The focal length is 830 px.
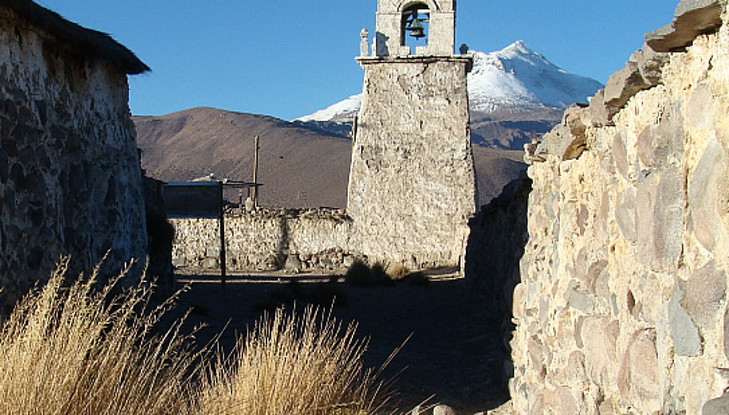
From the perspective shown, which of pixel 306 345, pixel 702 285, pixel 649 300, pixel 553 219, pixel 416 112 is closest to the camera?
pixel 702 285

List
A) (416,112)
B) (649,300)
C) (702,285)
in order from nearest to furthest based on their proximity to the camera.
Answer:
(702,285) < (649,300) < (416,112)

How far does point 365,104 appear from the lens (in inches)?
905

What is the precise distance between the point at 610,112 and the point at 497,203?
6399 millimetres

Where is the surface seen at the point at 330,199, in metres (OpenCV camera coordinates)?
(-2.20, -0.53, 53.84)

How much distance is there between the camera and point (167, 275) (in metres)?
10.4

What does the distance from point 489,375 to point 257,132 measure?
67448 mm

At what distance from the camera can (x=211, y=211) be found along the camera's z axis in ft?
76.1

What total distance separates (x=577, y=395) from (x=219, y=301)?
930cm

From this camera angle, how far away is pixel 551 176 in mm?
4741

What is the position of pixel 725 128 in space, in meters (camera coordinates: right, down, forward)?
(0.90, -0.20, 2.12)

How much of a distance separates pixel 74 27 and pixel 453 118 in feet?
55.1

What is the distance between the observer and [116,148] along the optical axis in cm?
807

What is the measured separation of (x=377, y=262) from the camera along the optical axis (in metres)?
21.8

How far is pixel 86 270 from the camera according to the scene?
691cm

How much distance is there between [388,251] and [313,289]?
906cm

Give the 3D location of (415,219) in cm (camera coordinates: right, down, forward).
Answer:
(137, 32, 2241)

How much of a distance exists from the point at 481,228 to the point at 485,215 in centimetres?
81

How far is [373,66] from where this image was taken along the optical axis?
901 inches

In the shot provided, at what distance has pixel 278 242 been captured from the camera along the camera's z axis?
23735 mm

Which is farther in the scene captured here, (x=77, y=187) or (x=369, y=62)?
(x=369, y=62)

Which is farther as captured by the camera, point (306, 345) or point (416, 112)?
point (416, 112)

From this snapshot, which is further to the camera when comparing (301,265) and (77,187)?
(301,265)
